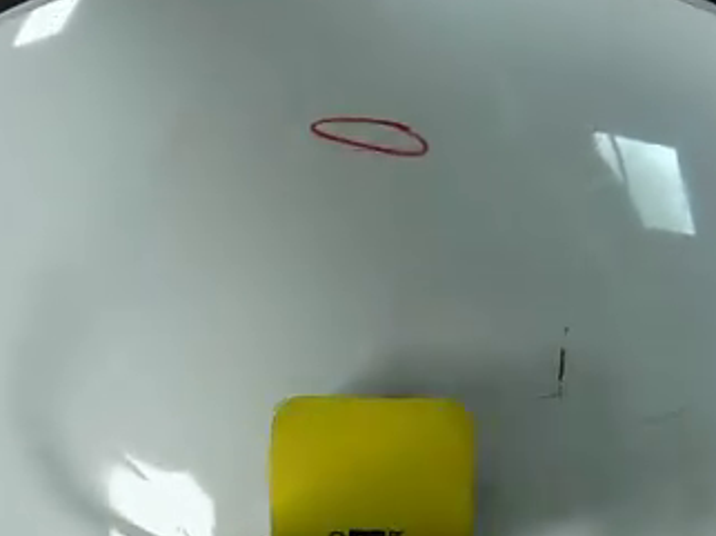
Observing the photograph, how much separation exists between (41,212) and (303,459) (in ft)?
0.563

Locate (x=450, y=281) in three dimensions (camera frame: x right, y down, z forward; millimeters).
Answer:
(31, 4, 157)

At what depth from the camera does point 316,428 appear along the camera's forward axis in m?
0.098

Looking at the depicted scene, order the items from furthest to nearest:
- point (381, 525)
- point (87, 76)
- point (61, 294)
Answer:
point (87, 76) → point (61, 294) → point (381, 525)

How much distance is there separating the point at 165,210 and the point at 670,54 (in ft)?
0.847

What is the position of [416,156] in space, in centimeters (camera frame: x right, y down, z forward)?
(2.2, -4.2, 17.3)

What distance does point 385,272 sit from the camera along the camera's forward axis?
15.9cm

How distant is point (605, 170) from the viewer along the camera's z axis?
0.557ft

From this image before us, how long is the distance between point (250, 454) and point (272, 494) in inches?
2.12

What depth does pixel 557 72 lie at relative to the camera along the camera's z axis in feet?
0.612

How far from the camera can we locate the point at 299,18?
0.663 feet

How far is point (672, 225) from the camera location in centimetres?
16.1

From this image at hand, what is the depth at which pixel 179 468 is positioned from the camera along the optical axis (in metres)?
0.141

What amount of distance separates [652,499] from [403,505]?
108mm

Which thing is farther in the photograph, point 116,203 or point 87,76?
point 87,76

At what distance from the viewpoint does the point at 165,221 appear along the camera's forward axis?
0.171m

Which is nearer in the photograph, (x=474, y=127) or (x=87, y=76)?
(x=474, y=127)

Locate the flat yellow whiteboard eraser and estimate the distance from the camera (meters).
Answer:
(372, 497), 0.092 meters
